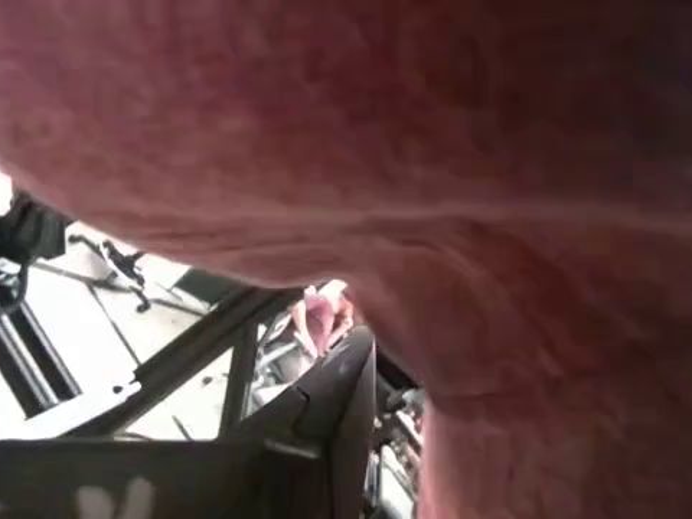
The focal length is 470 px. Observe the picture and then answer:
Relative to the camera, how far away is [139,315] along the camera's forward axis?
10.682 ft

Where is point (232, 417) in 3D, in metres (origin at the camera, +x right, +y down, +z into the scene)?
(-0.110, 0.155, 0.468)

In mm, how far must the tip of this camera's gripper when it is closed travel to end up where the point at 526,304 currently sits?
45

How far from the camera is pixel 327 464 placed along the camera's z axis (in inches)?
2.22

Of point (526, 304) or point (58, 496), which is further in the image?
point (526, 304)

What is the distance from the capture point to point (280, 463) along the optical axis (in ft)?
0.128

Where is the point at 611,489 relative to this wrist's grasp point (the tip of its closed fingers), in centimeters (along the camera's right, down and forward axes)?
(1.3, 0.8, -5.5)

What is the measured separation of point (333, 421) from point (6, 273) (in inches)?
24.36

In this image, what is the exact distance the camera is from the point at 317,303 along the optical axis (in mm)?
3588

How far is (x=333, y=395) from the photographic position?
7.1 centimetres

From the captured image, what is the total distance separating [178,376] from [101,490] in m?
0.480

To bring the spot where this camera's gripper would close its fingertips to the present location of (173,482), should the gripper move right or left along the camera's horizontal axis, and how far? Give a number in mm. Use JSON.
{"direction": "left", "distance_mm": 32}

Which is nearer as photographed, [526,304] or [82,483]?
[82,483]

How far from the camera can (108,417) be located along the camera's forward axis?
0.472 m

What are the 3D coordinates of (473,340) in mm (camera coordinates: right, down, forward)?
(20, 13, 72)

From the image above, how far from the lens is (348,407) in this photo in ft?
0.223

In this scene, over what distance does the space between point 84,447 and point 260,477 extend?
1.4 cm

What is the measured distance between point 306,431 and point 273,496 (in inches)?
0.87

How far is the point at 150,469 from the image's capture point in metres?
0.037

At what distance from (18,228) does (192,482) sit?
2.028 ft

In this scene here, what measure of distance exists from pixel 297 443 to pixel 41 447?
24 millimetres

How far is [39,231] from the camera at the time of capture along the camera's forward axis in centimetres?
54.8

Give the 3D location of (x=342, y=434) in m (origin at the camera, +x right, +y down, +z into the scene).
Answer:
(0.000, 0.024, 0.065)
